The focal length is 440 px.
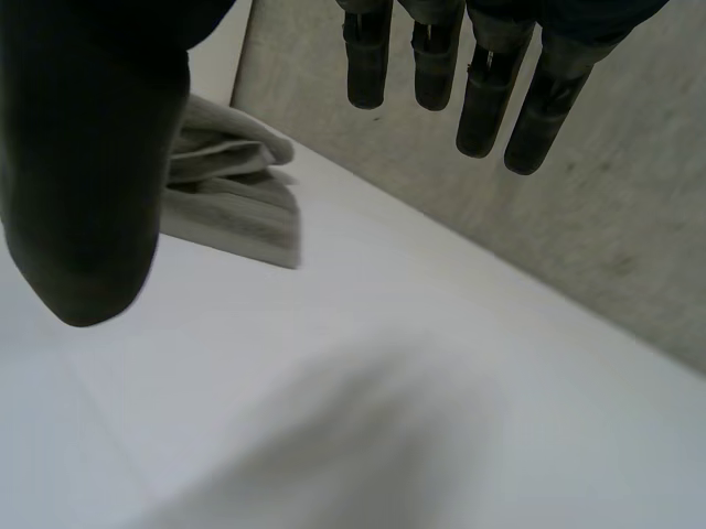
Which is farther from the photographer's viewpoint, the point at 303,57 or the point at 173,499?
the point at 303,57

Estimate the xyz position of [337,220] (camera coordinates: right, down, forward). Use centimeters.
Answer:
(-1.5, -4.9, 53.7)

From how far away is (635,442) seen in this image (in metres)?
0.332

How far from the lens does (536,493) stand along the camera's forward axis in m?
0.251

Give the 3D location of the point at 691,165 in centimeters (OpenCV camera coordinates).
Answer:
(38.2, -10.6, 48.0)

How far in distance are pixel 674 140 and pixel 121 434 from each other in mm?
593

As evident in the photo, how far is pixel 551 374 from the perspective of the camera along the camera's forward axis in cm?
38.3

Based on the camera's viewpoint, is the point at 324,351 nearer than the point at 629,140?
Yes

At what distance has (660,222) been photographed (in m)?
0.505

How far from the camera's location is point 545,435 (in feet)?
0.989

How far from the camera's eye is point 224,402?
233 millimetres

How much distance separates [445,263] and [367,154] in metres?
0.289

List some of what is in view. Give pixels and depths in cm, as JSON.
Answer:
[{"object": "towel", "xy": [226, 182], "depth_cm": 51.0}]

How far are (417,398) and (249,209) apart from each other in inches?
11.02

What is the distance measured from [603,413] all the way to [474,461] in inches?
6.41

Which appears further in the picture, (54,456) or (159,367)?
(159,367)

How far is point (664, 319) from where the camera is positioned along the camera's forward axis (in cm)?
51.6

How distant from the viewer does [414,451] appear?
0.819ft
